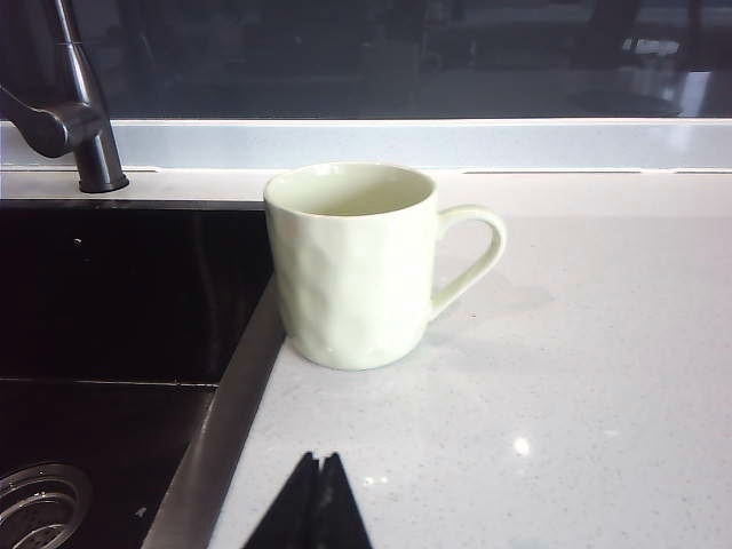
Operator: How much distance separates the camera from pixel (273,490)? Report lengths in centimetres. Digits only.
Robot: 21.0
Operator: Which is farther out, pixel (487,36) or the mug at (353,263)?
Robot: pixel (487,36)
Operator: Pixel (471,74) further away than pixel (587,431)? Yes or no?
Robot: yes
Operator: distance from camera to pixel (64,520)? Report lengths in centimetres. Digits only.
Robot: 21.1
Operator: Which is the more distant of pixel (700,116) and pixel (715,394)?
Robot: pixel (700,116)
Operator: Now find how far pixel (471,74) is from the mug at (353,263). Report lengths in centimetres. Digits only.
Robot: 40.3
